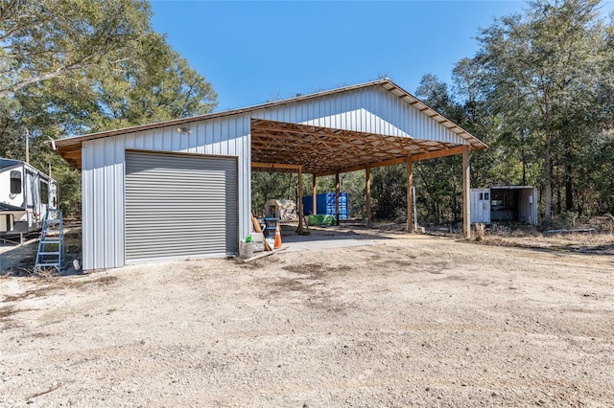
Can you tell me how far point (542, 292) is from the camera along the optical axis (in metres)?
5.11

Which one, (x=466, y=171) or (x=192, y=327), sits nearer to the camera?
(x=192, y=327)

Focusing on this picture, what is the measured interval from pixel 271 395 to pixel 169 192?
678cm

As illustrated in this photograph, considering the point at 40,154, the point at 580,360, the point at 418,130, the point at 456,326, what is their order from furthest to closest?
the point at 40,154
the point at 418,130
the point at 456,326
the point at 580,360

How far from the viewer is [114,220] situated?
731cm

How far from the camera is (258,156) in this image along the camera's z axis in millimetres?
17312

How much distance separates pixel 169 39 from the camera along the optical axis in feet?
66.3

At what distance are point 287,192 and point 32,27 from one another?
2199cm

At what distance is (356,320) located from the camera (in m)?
4.05

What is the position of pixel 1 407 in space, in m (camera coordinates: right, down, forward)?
(-2.23, 1.49, 2.29)

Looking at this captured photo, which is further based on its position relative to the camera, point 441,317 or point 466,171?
point 466,171

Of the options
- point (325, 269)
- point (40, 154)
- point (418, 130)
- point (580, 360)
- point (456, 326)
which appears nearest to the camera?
point (580, 360)

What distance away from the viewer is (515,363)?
9.39 feet

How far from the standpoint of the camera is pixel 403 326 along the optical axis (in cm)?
380

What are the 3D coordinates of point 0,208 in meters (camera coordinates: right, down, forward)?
(-10.47, 0.15, 10.72)

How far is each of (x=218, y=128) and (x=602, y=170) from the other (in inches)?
686

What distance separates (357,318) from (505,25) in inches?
748

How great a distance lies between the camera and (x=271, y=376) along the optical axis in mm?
2727

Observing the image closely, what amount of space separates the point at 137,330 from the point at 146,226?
4.47m

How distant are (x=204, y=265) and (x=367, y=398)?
6050 mm

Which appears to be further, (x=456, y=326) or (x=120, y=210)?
(x=120, y=210)

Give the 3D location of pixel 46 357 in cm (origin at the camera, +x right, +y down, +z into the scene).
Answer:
(-261, 155, 315)

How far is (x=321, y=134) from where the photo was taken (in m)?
11.6
